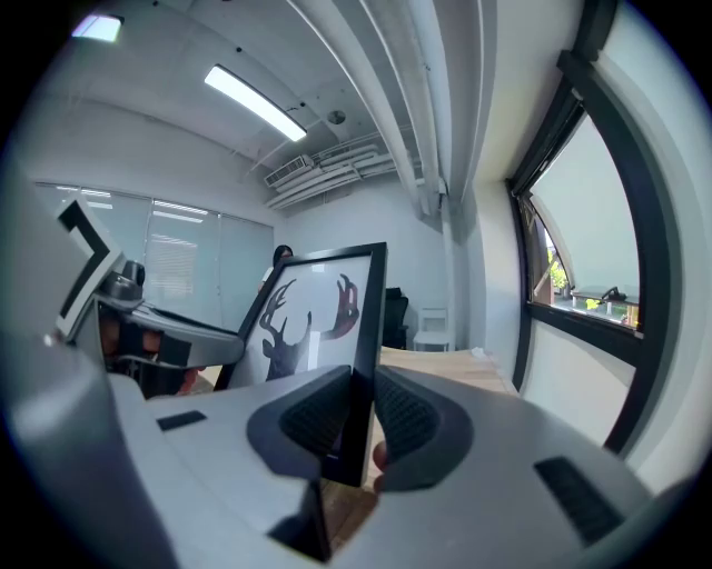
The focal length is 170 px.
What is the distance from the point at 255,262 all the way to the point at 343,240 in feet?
5.477

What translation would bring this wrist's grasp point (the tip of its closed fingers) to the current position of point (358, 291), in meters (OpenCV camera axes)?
(0.004, -0.045, 0.036)

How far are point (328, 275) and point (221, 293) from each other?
2961mm

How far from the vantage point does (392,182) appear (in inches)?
94.05

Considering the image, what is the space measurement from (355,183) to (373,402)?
315.1cm

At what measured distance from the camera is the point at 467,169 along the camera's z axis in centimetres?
105.6

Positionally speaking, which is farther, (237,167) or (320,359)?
(237,167)

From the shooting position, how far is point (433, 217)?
216.1 centimetres

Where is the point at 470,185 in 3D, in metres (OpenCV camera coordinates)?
(0.865, -0.786, 1.081)

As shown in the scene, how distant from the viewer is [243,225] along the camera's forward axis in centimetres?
250.2

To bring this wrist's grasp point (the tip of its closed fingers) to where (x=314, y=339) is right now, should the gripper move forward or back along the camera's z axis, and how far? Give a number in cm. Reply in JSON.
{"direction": "forward", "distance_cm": 2.3}

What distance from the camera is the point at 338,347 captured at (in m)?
0.122

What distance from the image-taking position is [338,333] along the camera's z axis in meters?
0.127

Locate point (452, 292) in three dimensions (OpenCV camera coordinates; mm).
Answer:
(955, 106, 1634)

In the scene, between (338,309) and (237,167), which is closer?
(338,309)

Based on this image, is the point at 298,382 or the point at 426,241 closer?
the point at 298,382

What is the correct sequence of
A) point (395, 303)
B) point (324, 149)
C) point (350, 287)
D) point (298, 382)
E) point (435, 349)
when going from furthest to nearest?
point (324, 149) > point (435, 349) > point (395, 303) > point (350, 287) > point (298, 382)

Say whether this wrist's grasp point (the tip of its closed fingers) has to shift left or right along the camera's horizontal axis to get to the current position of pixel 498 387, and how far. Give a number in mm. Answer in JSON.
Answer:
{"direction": "right", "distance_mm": 465}

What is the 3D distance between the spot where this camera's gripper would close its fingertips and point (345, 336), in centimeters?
2.3

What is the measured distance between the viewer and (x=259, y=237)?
2809 mm

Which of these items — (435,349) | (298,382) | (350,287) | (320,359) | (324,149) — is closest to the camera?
(298,382)

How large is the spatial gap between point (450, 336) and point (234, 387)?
6.402ft

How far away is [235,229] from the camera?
2.379 m

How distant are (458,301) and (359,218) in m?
1.924

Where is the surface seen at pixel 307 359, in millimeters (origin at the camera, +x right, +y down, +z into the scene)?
(-43, 61, 122)

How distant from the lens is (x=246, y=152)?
2.079 metres

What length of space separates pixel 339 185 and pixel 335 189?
1.380 feet
